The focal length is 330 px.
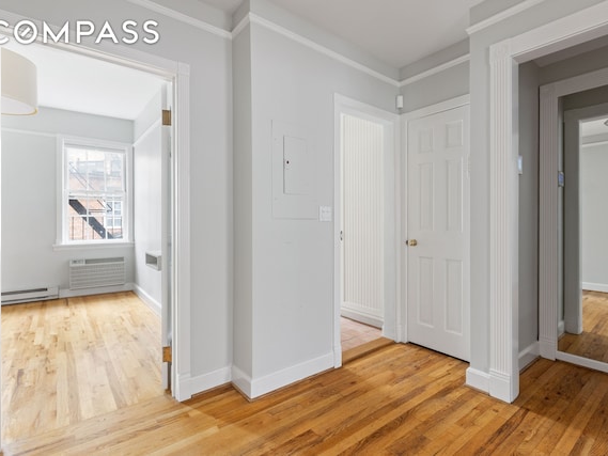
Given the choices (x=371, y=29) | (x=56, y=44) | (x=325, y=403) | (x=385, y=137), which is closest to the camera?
(x=56, y=44)

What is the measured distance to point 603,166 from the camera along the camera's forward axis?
468 cm

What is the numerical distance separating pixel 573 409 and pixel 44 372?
3930 mm

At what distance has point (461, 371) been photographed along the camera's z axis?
2.75 meters

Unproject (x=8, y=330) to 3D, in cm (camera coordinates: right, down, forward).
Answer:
(-332, 115, 381)

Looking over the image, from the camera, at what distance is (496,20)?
232 centimetres

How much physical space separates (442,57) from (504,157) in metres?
1.33

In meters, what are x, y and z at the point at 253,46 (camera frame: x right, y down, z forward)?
(-0.35, -1.27, 2.34)

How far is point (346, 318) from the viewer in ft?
13.8

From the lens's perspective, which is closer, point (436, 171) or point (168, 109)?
point (168, 109)

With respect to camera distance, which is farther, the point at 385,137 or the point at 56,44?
the point at 385,137

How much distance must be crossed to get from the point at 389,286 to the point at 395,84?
2064 mm

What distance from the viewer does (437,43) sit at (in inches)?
116

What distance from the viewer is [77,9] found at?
77.2 inches

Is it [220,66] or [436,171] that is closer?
[220,66]

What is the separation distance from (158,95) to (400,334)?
4301 mm

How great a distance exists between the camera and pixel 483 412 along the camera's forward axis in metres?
2.14

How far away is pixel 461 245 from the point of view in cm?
294

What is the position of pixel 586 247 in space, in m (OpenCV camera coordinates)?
(4.18, 0.28, 4.90)

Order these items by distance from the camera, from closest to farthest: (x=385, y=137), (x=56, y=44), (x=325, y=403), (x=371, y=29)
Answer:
(x=56, y=44)
(x=325, y=403)
(x=371, y=29)
(x=385, y=137)

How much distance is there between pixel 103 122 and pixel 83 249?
2155mm

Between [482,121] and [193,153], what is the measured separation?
2.08 m

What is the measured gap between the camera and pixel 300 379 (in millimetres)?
2601
